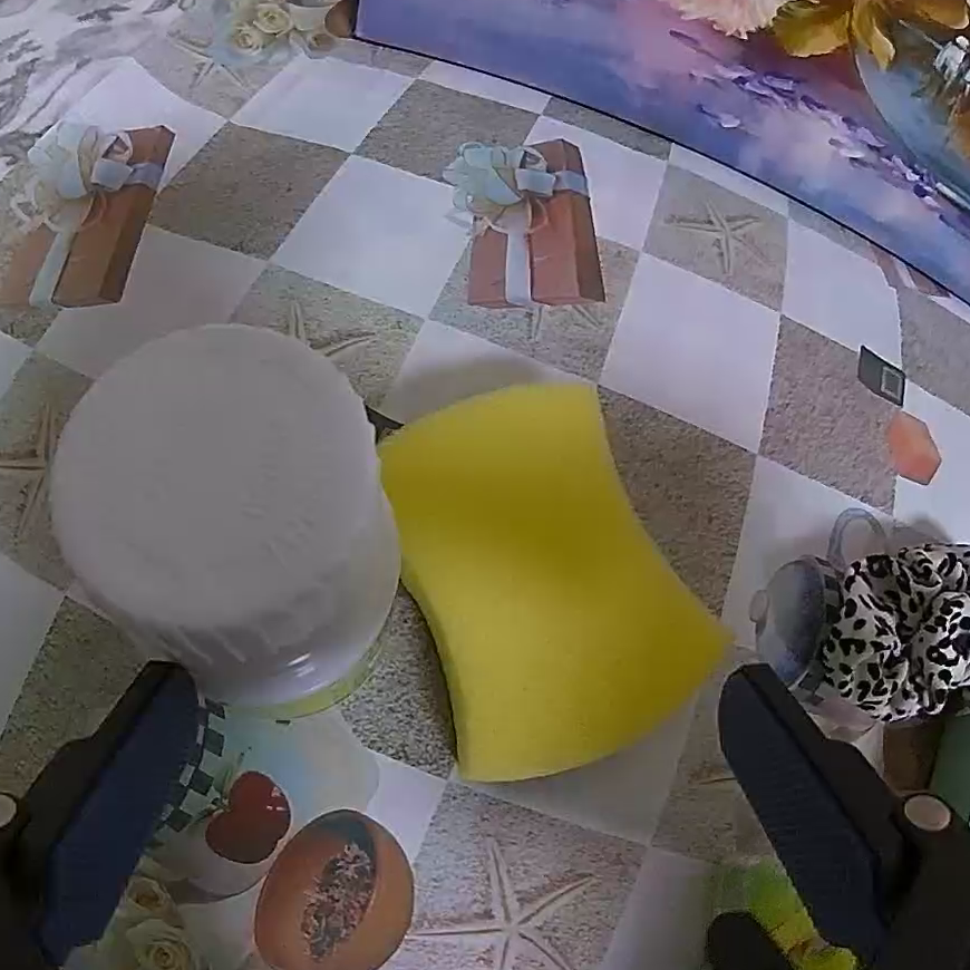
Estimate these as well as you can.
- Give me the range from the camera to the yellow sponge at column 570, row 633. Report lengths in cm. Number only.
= 16.1
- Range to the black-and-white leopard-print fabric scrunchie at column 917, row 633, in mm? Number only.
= 171
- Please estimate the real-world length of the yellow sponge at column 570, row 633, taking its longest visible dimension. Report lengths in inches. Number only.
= 3.9
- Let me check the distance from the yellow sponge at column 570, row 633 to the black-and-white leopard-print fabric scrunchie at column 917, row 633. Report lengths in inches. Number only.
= 4.5
